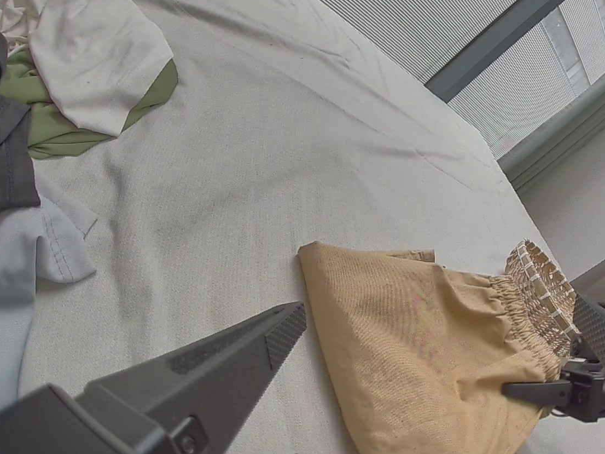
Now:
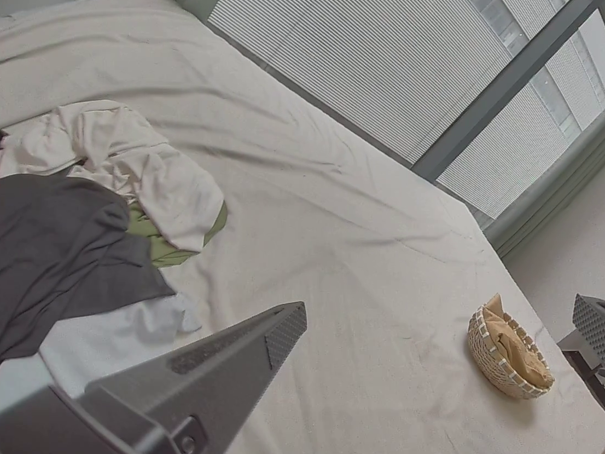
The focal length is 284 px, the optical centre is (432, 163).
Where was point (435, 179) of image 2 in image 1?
[446, 102]
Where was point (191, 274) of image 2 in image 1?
[92, 173]
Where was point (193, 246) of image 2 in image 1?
[105, 126]
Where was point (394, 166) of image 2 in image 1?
[407, 77]
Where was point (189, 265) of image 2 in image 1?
[93, 158]
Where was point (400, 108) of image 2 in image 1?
[417, 13]
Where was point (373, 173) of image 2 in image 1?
[386, 78]
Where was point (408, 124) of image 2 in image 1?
[424, 33]
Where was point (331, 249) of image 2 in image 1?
[336, 152]
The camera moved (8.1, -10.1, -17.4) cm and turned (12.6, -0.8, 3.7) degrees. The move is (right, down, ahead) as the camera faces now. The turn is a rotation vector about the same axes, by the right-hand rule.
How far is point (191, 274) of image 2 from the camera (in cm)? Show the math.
Same point in image 1: (92, 173)
Lens distortion: too large to triangulate
Estimated depth: about 29.5 cm
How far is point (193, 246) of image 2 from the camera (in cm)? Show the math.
Same point in image 1: (105, 126)
Lens distortion: too large to triangulate
Estimated depth: about 32.3 cm
